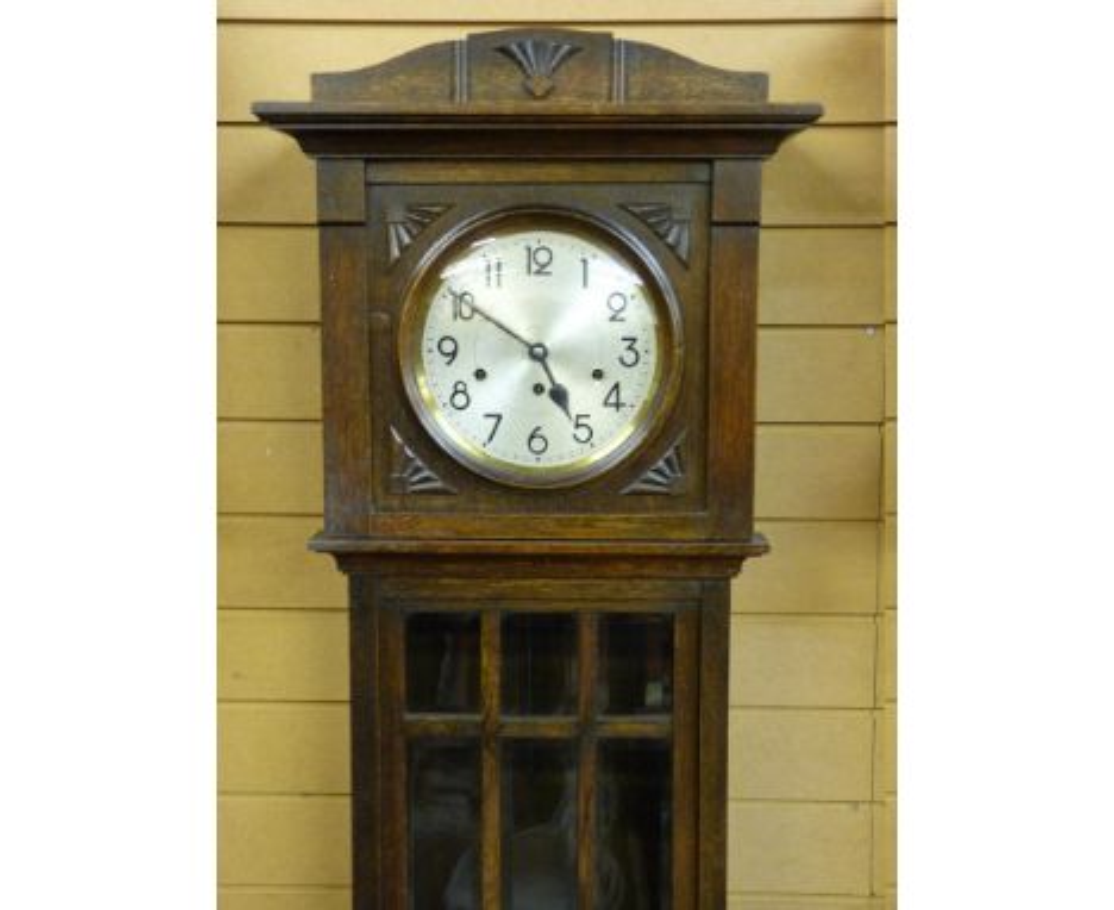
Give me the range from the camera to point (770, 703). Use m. 1.915
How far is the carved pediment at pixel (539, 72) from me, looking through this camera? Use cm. 165.9
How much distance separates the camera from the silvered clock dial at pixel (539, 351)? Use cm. 167.3
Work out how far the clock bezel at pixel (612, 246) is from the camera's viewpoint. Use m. 1.671
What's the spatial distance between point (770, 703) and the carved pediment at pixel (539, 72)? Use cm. 75.2
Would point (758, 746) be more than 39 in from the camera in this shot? yep
